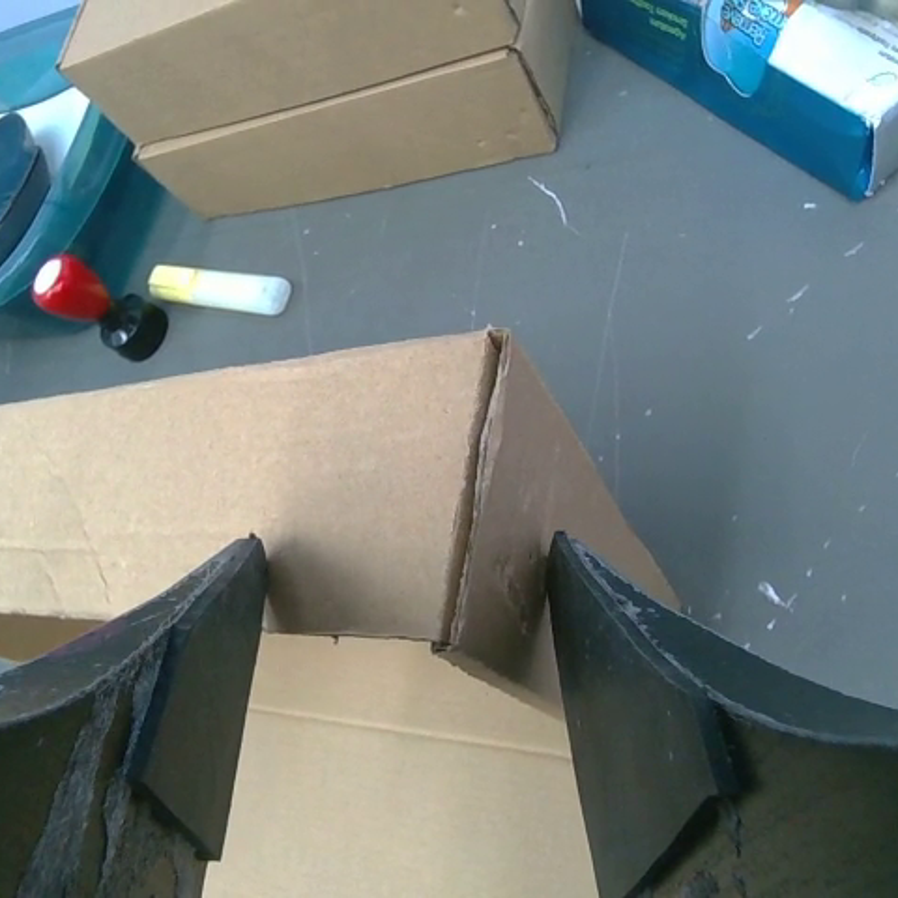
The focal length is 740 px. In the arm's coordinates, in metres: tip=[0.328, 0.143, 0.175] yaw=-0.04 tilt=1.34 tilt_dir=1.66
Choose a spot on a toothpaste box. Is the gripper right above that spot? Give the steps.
Toothpaste box: at (846, 85)
Where the gripper would land: (410, 554)
Offset right in the image ≈ 0.120 m
Offset up in the image ≈ 0.195 m
Image right, in the arm's axes = (cos(yaw), sin(yaw)) = (cos(-0.04), sin(-0.04)) = (0.999, -0.040)
Image up, in the arm's axes = (-sin(yaw), cos(yaw)) = (0.040, 0.999)
Move = offset right · image right + offset up · image up = 0.120 · (0.999, -0.040) + 0.195 · (0.040, 0.999) = (0.128, 0.190) m
Target = tip + move = (0.328, 0.143) + (0.128, 0.190) = (0.456, 0.333) m
Distance to move = √(0.128² + 0.190²) = 0.229 m
Lined up (within 0.02 m)? 0.229 ≥ 0.02, so no
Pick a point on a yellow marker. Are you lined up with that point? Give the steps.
Yellow marker: at (260, 294)
Where the gripper would land: (410, 554)
Offset right in the image ≈ -0.181 m
Offset up in the image ≈ 0.223 m
Image right, in the arm's axes = (cos(yaw), sin(yaw)) = (cos(-0.04), sin(-0.04)) = (0.999, -0.040)
Image up, in the arm's axes = (-sin(yaw), cos(yaw)) = (0.040, 0.999)
Move = offset right · image right + offset up · image up = -0.181 · (0.999, -0.040) + 0.223 · (0.040, 0.999) = (-0.172, 0.230) m
Target = tip + move = (0.328, 0.143) + (-0.172, 0.230) = (0.156, 0.373) m
Distance to move = √((-0.172)² + 0.230²) = 0.287 m
Lined up (within 0.02 m)? 0.287 ≥ 0.02, so no
